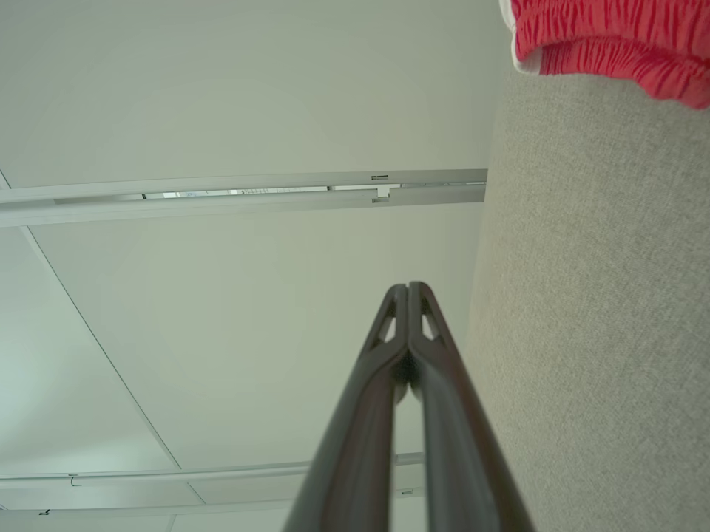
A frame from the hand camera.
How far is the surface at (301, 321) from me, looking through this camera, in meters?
0.939 meters
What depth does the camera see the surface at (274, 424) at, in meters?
1.161 meters
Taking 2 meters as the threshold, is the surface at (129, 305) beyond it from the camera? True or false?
false
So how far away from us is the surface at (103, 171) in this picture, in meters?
0.771 meters
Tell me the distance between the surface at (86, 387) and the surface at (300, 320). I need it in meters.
0.633 meters
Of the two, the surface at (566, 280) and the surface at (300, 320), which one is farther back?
the surface at (300, 320)
